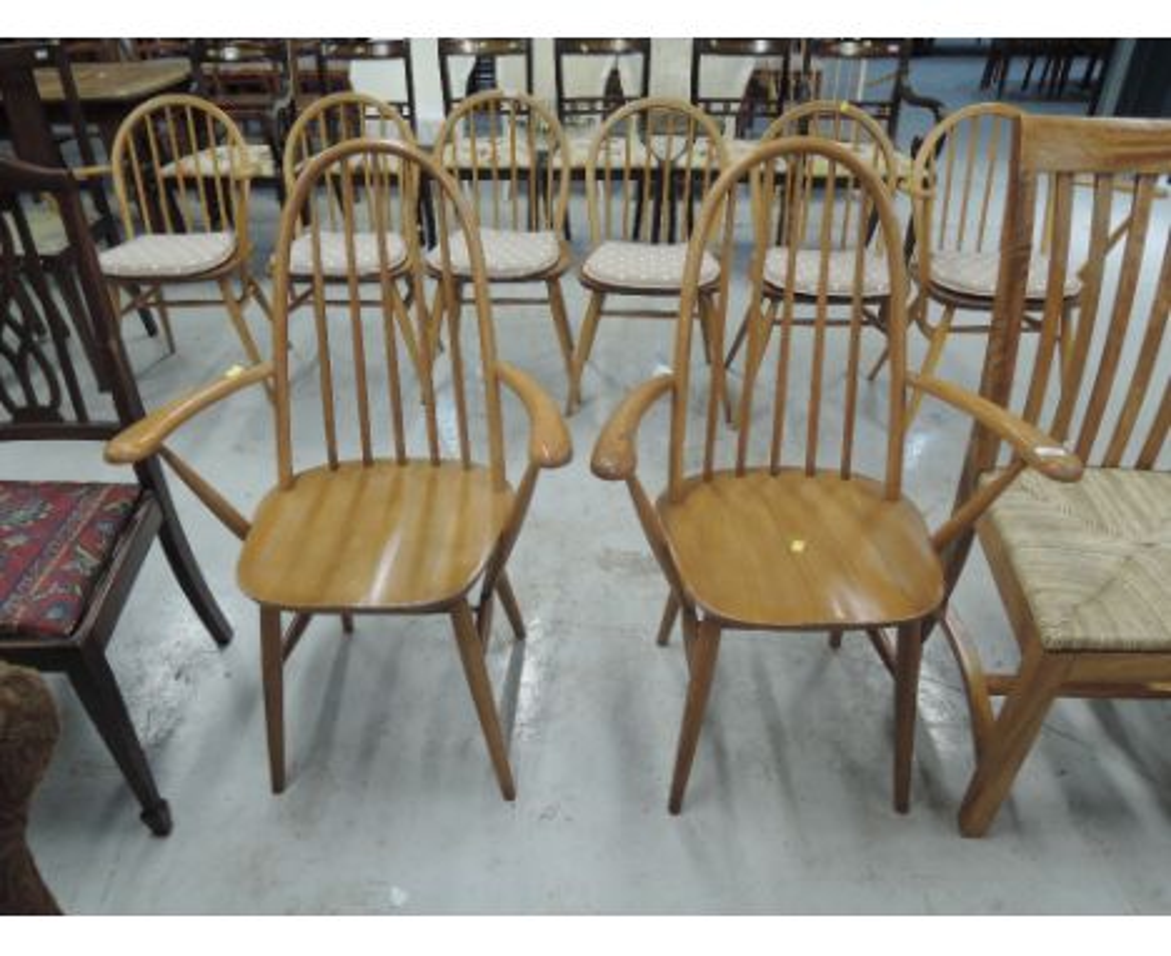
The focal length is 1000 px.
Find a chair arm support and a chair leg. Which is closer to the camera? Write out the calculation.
Chair arm support: pixel (1007, 429), depth ≈ 131.8 cm
Chair leg: pixel (481, 694), depth ≈ 148.5 cm
Compare the depths: 131.8 < 148.5
Closer to the camera: chair arm support
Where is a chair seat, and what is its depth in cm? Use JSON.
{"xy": [801, 551], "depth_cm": 144.3}
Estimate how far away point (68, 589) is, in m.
1.386
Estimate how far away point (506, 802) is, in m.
1.582
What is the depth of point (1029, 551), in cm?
140.8
